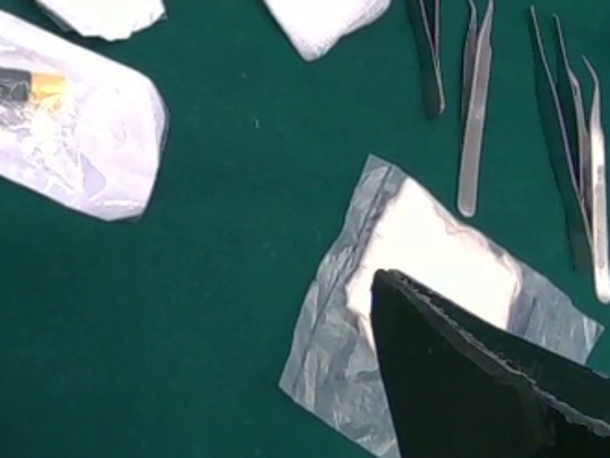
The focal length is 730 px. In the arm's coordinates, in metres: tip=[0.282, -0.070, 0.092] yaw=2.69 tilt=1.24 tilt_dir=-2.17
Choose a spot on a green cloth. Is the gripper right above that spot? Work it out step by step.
Green cloth: at (115, 453)
Spot straight below the gripper: (63, 332)
Offset right in the picture: about 0.019 m
Offset up in the picture: about -0.034 m
Picture right, in the arm's axes = (cos(yaw), sin(yaw)) = (cos(2.69), sin(2.69)) = (-0.900, 0.436)
Picture up, in the arm's axes = (-sin(yaw), cos(yaw)) = (-0.436, -0.900)
Move = offset right * picture right + offset up * picture up = 0.019 * (-0.900, 0.436) + (-0.034) * (-0.436, -0.900) = (-0.002, 0.039) m
Target = tip + move = (0.282, -0.070) + (-0.002, 0.039) = (0.280, -0.031) m
Distance to move = sqrt((-0.002)^2 + 0.039^2) = 0.039 m
Lined up (within 0.02 m)? 0.039 >= 0.02, so no
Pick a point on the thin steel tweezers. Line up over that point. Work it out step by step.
Thin steel tweezers: at (577, 143)
Spot straight below the gripper: (63, 332)
Offset right in the picture: about 0.245 m
Offset up in the picture: about 0.103 m
Picture right, in the arm's axes = (cos(yaw), sin(yaw)) = (cos(2.69), sin(2.69)) = (-0.900, 0.436)
Picture up, in the arm's axes = (-sin(yaw), cos(yaw)) = (-0.436, -0.900)
Move = offset right * picture right + offset up * picture up = 0.245 * (-0.900, 0.436) + 0.103 * (-0.436, -0.900) = (-0.265, 0.014) m
Target = tip + move = (0.282, -0.070) + (-0.265, 0.014) = (0.017, -0.056) m
Distance to move = sqrt((-0.265)^2 + 0.014^2) = 0.265 m
Lined up before the move (within 0.02 m)? 0.265 >= 0.02, so no
